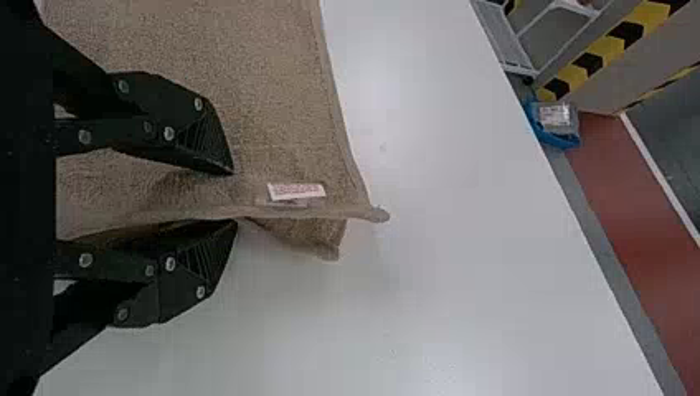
What is the true 3D distance from pixel x=656, y=83 to the little white tag at x=297, y=192?
Answer: 270.3 cm.
how far between pixel x=289, y=47 and pixel x=459, y=40
Answer: 21.4 cm.
depth from camera for the little white tag at x=297, y=192
Answer: 23.0 cm.
Measure how far pixel x=317, y=360 and pixel x=222, y=23 are from each other.
Answer: 23.7 cm.
How much distance separates the camera from pixel x=289, y=47?
Answer: 27.6 cm.
Who's farther from the camera here, pixel x=656, y=83 or pixel x=317, y=360?
Answer: Pixel x=656, y=83.
From where this photo was taken, how far away is pixel x=629, y=207?
Answer: 208.0 cm.
what depth is pixel x=459, y=40 at
Answer: 39.7 cm.
